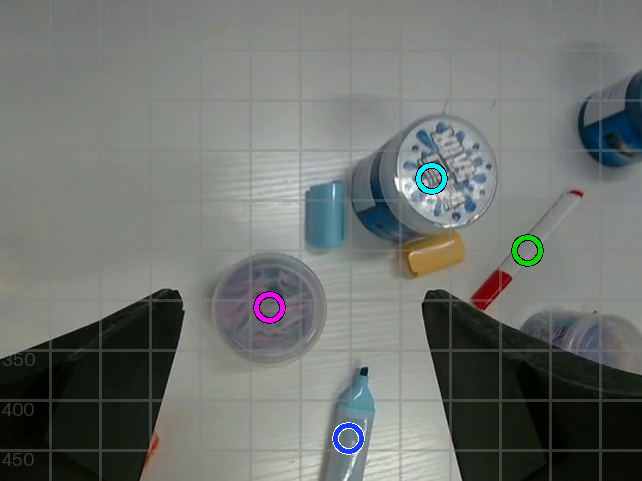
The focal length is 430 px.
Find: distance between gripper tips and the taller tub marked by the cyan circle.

117 millimeters.

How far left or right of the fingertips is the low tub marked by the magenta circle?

Left 19 millimeters.

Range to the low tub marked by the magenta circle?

219 millimeters.

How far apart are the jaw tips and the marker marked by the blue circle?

156 millimeters.

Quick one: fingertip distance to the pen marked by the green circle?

231 millimeters.

